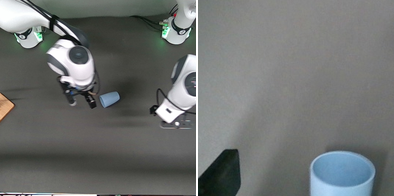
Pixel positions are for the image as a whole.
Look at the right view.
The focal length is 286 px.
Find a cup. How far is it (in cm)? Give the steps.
Pixel: (342, 194)
Opposite edges: (309, 192), (372, 192)
Apparent size = 372 - 309 = 63 px
True size ~ 7.4 cm
Depth = focal length * true size / apparent size = 286 * 7.4 / 63 = 33.6 cm
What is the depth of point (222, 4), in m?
0.376
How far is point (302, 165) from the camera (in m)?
0.391
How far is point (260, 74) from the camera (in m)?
0.382
